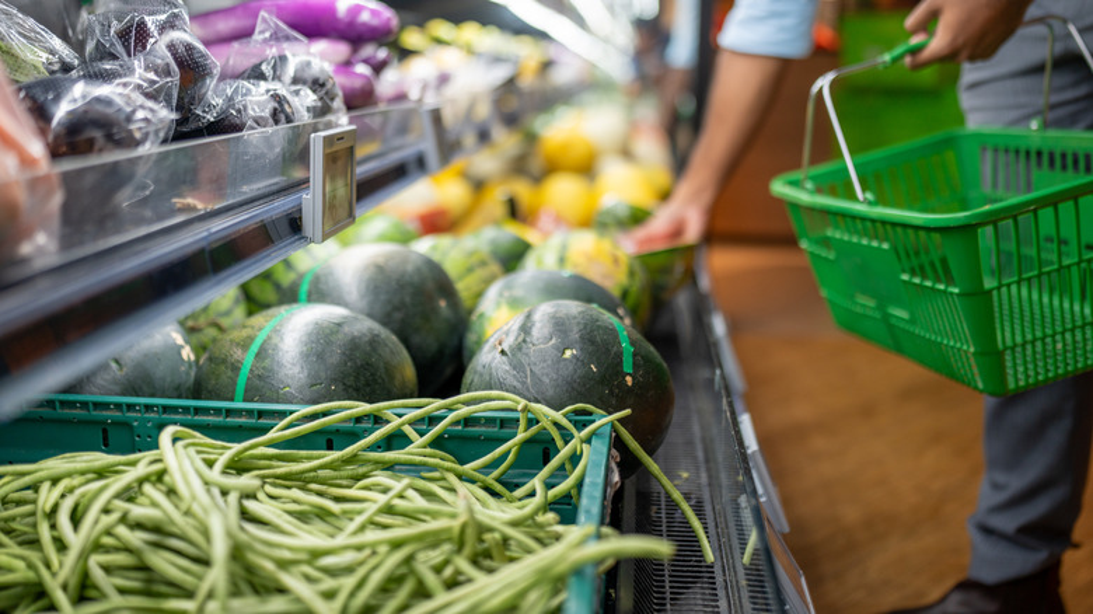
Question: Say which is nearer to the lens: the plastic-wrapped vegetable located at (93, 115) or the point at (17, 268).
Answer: the point at (17, 268)

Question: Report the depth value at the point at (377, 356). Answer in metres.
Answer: approx. 1.190 meters

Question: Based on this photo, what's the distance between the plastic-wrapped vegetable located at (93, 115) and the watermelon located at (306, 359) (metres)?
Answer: approx. 0.357 meters

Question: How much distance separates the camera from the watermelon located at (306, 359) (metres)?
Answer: approx. 1.149 meters

